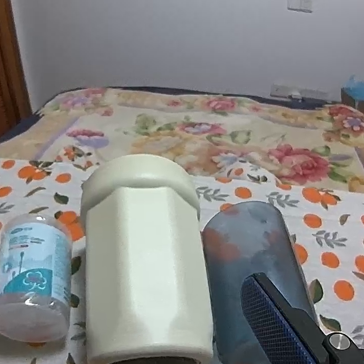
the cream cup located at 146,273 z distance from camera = 15.6cm
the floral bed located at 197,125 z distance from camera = 108.5cm
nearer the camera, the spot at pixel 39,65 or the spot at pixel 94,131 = the spot at pixel 94,131
